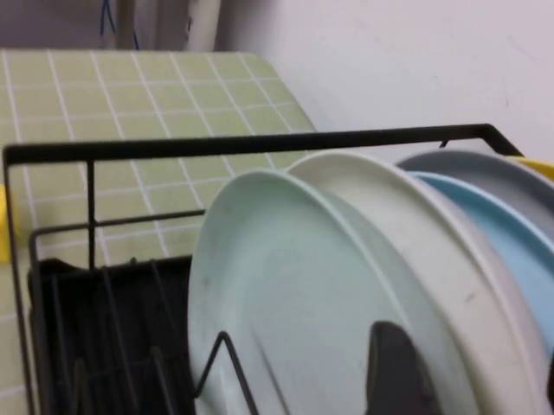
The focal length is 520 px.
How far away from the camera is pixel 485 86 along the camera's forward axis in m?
0.383

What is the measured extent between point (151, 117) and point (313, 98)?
19.8 centimetres

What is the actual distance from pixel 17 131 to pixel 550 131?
39.7cm

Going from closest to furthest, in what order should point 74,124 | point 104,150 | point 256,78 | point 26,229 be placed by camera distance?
point 104,150
point 26,229
point 74,124
point 256,78

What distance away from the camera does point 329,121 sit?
1.875ft

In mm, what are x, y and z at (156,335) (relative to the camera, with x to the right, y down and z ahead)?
(-72, 71, 317)

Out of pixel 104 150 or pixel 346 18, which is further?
pixel 346 18

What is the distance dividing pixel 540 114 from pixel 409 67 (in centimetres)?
13.5

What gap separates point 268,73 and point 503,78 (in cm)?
27.9

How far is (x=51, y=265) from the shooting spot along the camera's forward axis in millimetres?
310

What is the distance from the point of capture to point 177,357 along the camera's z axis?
0.301 m

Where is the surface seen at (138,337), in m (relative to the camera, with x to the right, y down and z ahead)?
(-0.081, 0.070, 0.312)

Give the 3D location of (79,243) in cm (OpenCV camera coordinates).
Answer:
(-13.8, 1.7, 37.1)

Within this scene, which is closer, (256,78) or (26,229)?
(26,229)

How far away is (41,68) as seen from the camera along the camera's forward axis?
49.4 centimetres

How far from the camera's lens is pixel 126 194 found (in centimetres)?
41.3

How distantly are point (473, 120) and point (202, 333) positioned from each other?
0.872 feet

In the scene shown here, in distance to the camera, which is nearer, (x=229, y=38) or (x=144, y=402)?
(x=144, y=402)

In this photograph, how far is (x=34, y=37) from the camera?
104.2cm

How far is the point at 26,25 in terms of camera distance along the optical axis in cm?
102.3

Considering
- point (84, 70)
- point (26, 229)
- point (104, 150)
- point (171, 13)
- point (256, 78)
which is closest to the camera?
point (104, 150)

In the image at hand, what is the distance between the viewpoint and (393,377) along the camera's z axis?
90 millimetres

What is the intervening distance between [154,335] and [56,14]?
920 millimetres
